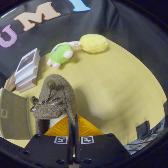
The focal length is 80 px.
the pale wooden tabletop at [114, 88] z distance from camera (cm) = 30.9
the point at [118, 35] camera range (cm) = 64.8
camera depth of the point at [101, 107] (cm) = 27.7
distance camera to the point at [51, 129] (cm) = 8.4
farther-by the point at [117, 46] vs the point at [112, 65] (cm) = 7.6
